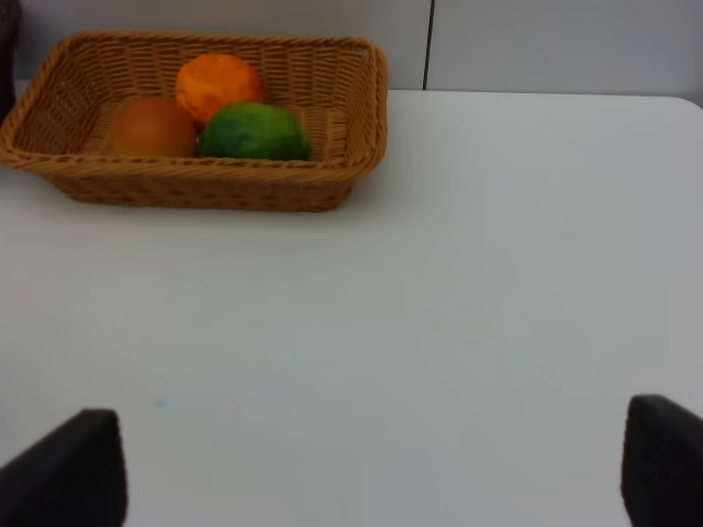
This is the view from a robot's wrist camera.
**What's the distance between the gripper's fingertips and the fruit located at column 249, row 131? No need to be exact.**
0.42 m

